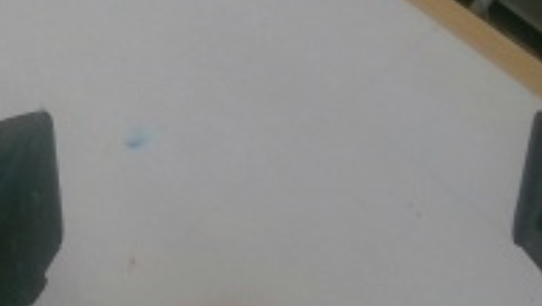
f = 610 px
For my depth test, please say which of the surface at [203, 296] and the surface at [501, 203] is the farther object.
It would be the surface at [501, 203].
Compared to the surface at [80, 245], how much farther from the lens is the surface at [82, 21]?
About 8.1 cm.
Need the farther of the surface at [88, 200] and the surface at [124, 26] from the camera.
I think the surface at [124, 26].
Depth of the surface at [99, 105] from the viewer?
Looks like 26.6 cm.
